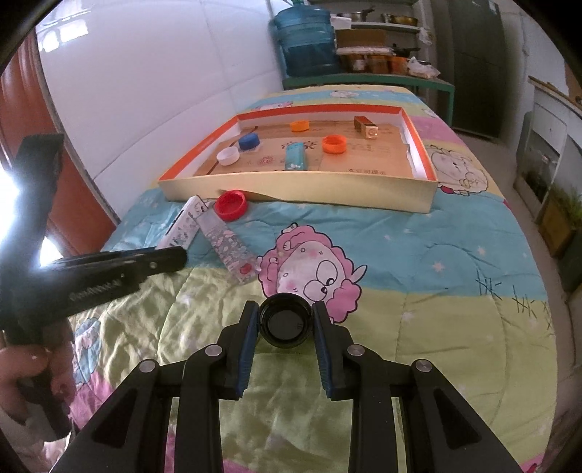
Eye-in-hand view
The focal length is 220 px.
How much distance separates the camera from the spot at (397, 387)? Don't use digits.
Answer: Fifty-nine millimetres
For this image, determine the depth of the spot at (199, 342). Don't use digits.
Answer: One hundred thirty-one millimetres
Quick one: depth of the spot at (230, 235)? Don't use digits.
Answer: One hundred sixty-five millimetres
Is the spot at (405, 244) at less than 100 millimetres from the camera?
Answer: No
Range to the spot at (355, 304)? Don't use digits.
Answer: One hundred twenty-nine millimetres
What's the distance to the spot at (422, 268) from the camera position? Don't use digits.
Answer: One hundred thirty-four millimetres
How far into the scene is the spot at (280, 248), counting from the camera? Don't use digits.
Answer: One hundred seventy millimetres
